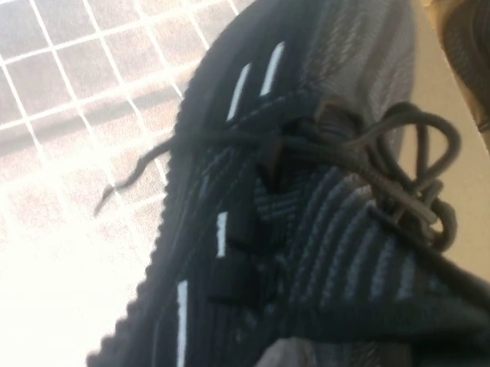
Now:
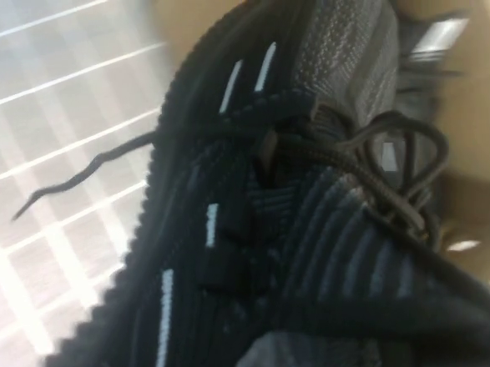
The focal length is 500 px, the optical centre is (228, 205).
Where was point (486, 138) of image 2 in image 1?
out of view
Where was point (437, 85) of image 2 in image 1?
out of view
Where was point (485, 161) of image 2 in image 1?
out of view
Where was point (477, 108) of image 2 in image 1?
out of view
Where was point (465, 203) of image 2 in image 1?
out of view
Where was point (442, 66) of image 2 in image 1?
out of view
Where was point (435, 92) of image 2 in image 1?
out of view
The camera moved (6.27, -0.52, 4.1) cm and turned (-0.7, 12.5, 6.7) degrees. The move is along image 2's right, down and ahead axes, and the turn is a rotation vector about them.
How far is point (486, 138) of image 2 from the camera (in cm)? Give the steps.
Match in image 1: out of view, so can't triangulate
Estimated depth ≈ 42.6 cm
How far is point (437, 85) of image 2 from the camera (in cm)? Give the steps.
Match in image 1: out of view, so can't triangulate
Estimated depth ≈ 43.8 cm
